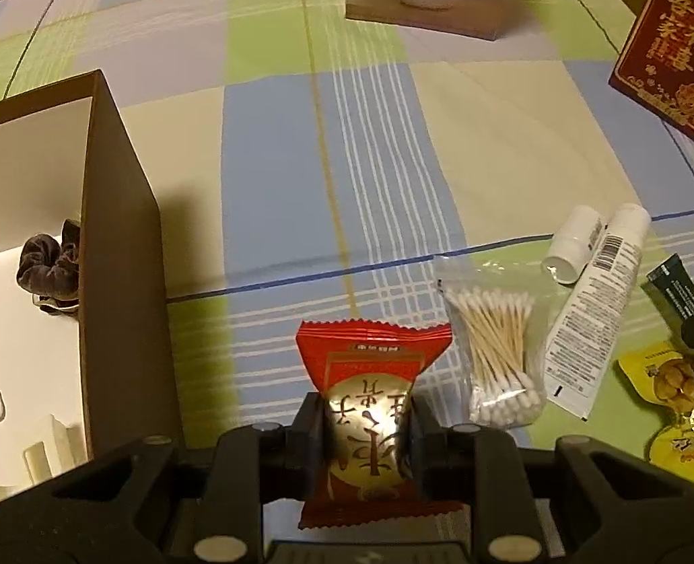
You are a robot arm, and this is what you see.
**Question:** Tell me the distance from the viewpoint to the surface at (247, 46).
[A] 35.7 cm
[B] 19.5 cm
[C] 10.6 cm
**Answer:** A

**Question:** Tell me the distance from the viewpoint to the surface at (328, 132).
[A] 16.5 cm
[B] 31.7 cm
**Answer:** B

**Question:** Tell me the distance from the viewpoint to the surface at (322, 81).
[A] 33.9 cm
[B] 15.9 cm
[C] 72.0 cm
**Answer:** A

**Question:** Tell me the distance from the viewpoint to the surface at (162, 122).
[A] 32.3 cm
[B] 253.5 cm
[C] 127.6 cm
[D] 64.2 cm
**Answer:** A

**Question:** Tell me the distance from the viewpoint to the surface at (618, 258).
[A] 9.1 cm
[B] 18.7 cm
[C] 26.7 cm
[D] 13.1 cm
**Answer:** C

